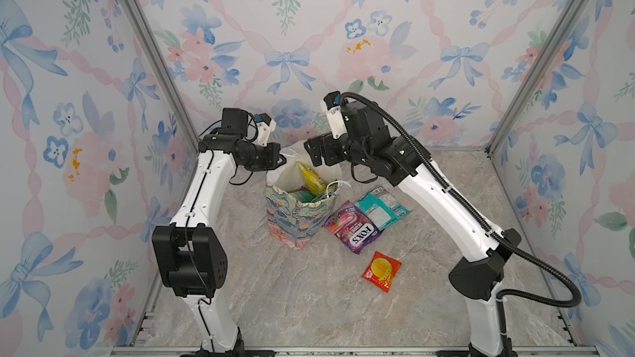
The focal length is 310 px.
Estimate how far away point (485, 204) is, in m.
1.069
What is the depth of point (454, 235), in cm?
51.7
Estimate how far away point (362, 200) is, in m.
1.057
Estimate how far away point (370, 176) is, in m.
1.153
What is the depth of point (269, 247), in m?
0.963
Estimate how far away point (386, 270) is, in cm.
89.8
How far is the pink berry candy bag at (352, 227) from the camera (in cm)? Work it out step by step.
Real span ≈ 12.3 cm
Opposite edges: (339, 240), (365, 214)
Span in pixels = √((365 - 339)² + (240 - 214)²) = 37 px
Distance = focal length × real span / span in pixels = 310 × 12.3 / 37 = 103.1 cm
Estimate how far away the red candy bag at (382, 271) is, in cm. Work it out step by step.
Real span ≈ 9.4 cm
Opposite edges: (375, 285), (389, 257)
Span in pixels = √((389 - 375)² + (285 - 257)²) = 31 px
Distance = focal length × real span / span in pixels = 310 × 9.4 / 31 = 94.0 cm
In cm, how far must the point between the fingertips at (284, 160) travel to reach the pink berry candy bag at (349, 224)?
29.6
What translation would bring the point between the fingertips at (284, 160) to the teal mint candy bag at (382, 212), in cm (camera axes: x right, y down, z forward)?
30.2, 16.3, 13.4
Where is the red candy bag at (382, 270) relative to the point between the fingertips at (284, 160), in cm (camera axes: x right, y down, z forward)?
28.1, 32.2, 2.3
